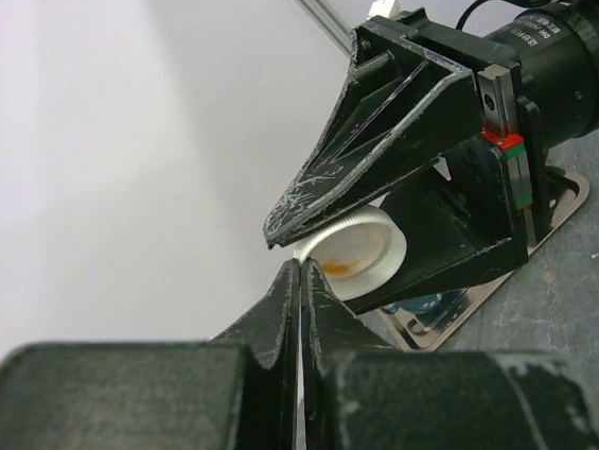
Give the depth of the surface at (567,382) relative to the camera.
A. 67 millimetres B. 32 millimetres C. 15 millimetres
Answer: B
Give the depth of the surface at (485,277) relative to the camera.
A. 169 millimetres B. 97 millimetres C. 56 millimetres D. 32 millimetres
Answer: A
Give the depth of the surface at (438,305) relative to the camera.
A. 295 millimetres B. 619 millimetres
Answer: B
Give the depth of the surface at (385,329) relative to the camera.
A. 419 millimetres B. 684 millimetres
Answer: B
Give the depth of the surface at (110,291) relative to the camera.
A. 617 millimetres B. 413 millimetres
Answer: A
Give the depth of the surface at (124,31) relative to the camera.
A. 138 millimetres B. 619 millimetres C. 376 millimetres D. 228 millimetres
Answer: B
